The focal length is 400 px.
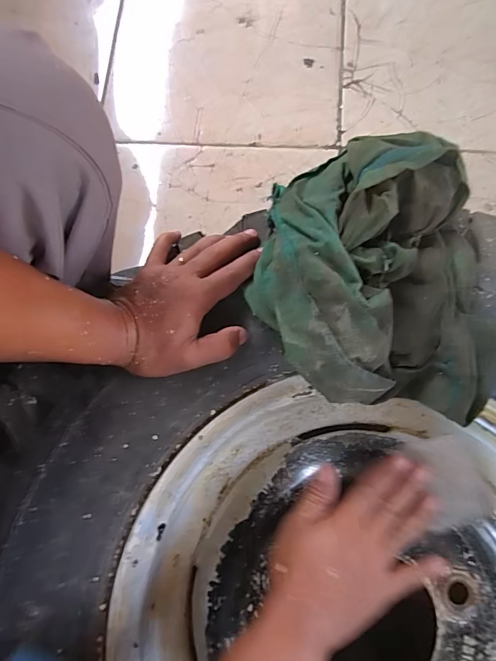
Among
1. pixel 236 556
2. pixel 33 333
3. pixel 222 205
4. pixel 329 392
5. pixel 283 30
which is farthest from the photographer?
pixel 283 30

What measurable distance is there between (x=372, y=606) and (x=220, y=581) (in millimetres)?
131

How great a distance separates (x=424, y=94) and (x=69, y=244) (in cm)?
64.6

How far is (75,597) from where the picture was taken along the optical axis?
0.340 metres

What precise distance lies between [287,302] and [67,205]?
0.156 metres

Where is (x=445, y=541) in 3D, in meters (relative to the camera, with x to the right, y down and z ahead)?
(0.183, 0.193, 0.342)

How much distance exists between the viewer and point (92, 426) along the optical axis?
0.360 metres

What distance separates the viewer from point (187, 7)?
0.739 m

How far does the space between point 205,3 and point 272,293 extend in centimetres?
71.3

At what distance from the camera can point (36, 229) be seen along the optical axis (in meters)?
0.255

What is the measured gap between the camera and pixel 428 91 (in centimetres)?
64.2

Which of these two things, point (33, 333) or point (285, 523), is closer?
point (33, 333)

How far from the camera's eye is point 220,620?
343 mm

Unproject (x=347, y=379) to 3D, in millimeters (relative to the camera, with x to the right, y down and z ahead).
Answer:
(78, 38, 295)

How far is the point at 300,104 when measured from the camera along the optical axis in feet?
2.171

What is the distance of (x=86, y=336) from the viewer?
0.947ft

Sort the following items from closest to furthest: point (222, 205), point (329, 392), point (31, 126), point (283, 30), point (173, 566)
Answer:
point (31, 126), point (329, 392), point (173, 566), point (222, 205), point (283, 30)

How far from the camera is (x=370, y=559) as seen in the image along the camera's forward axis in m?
0.314

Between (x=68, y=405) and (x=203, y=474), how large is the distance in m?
0.142

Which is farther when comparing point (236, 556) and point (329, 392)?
point (236, 556)

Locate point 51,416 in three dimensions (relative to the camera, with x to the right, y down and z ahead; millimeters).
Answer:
(-167, 76, 369)

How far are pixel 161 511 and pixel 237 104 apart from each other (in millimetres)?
632

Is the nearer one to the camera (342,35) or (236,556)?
(236,556)
